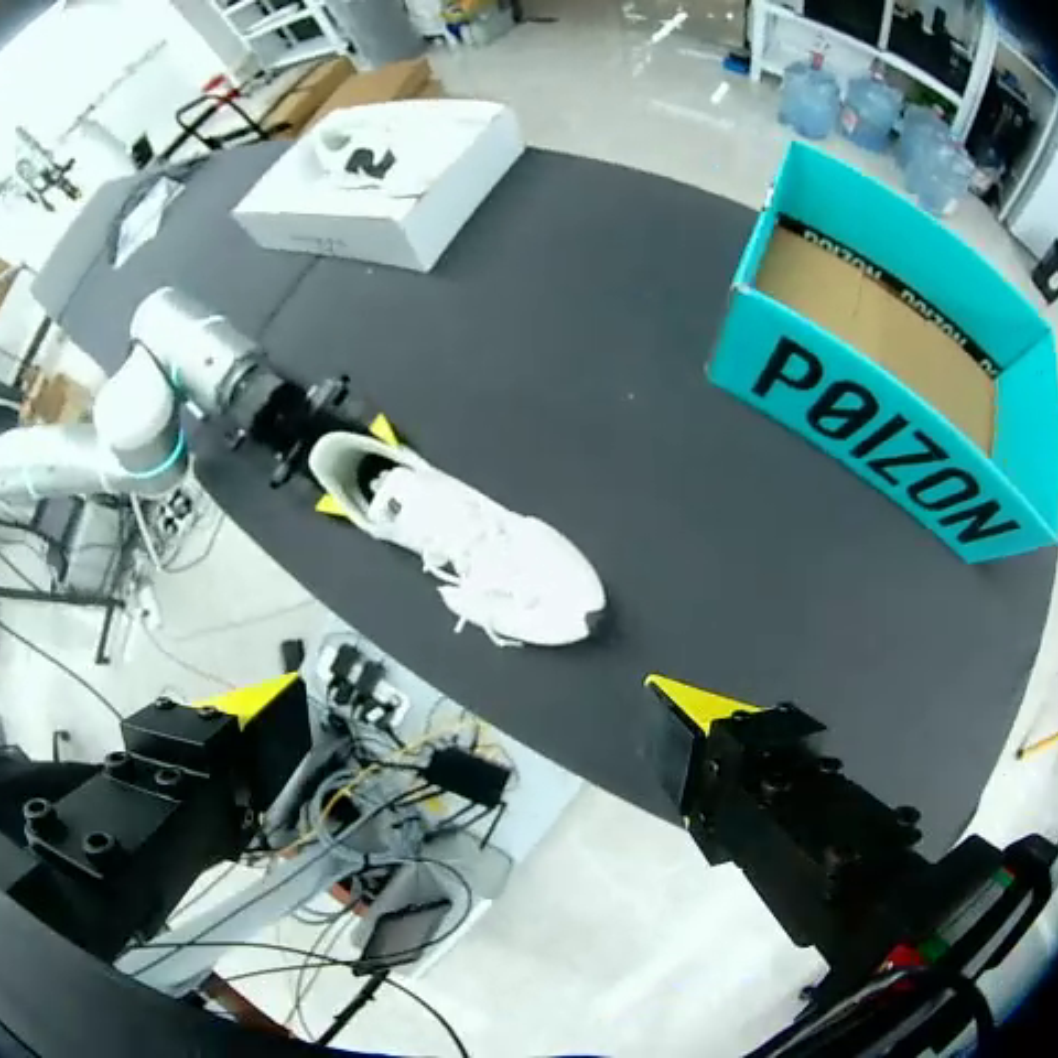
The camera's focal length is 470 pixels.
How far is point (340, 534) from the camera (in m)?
0.505
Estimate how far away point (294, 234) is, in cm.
57.6
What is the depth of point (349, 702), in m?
1.114
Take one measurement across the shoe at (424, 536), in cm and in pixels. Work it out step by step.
Physical size ~ 27.4 cm
Opposite edges: (316, 478), (594, 627)
Size in the image = sqrt((594 - 316)**2 + (627 - 478)**2) = 315 px
